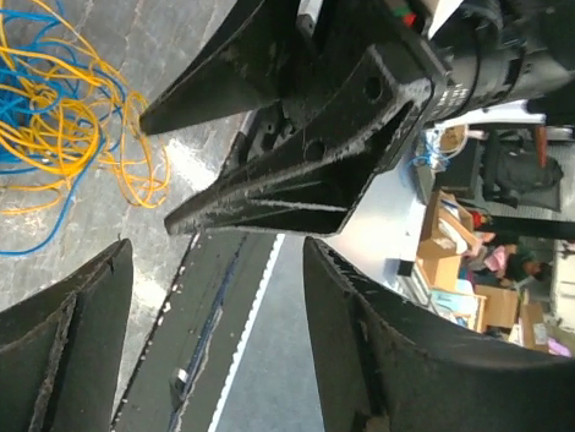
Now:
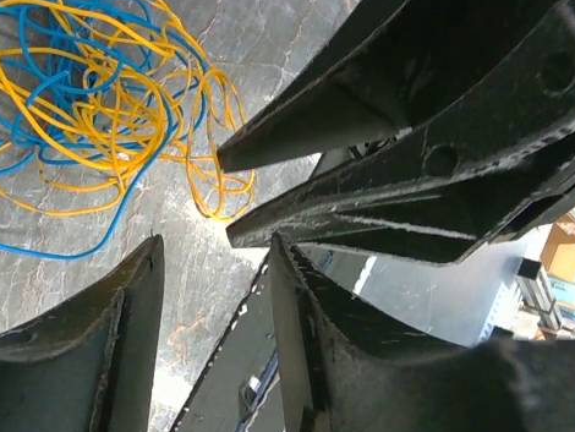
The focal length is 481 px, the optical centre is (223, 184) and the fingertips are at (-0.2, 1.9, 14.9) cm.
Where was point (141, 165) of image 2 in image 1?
[82, 168]
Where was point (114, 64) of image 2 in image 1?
[51, 94]
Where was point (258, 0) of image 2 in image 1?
[158, 47]
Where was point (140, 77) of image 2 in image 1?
[73, 104]
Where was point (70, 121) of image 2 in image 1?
[23, 138]
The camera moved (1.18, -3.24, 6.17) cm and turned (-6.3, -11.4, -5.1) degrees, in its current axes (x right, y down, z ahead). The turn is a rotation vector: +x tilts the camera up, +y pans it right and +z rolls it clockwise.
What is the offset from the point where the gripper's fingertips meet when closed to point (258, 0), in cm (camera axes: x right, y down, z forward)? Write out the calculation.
In image 1: (158, 47)
Lens distortion: small, but there's too little parallax to triangulate reliably
Depth by eye ≈ 28.7 cm
Right of the camera = (x - centre x) × depth / focal length = (258 - 223) × 28.7 / 481 = 2.1 cm
Down from the camera = (y - centre y) × depth / focal length = (0 - 184) × 28.7 / 481 = -11.0 cm
Offset = (right, down, depth) - fingertips = (2.1, -11.0, 28.7) - (-0.2, 1.9, 14.9) = (2.3, -12.9, 13.8) cm
Would the fingertips close on that exact spot? no
